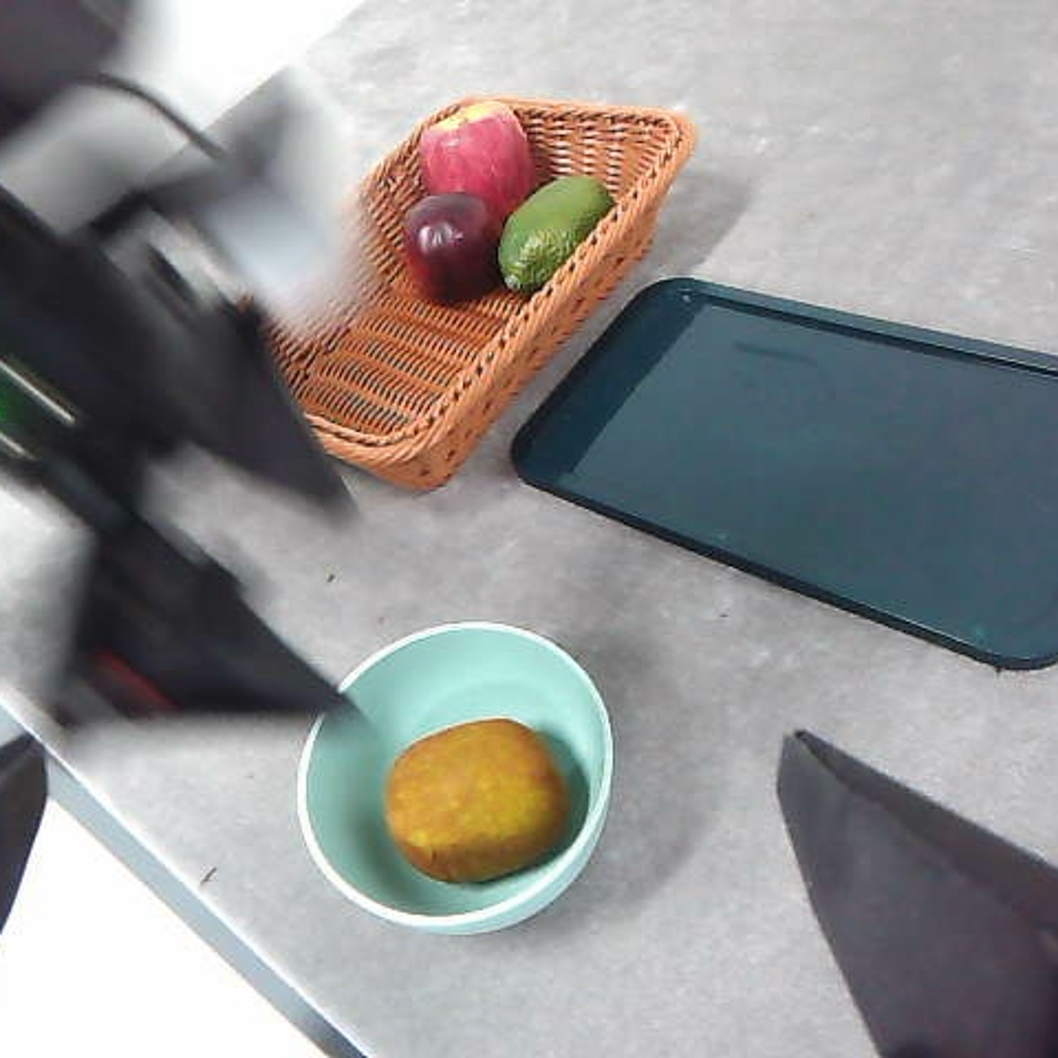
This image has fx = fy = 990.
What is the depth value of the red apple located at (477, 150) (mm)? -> It's roughly 598 mm from the lens.
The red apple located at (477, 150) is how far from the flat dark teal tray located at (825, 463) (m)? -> That's roughly 0.284 m.
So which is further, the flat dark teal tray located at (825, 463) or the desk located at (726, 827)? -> Probably the flat dark teal tray.
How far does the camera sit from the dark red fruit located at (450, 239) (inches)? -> Roughly 22.3 in from the viewpoint.
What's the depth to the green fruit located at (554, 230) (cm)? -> The depth is 54.8 cm.
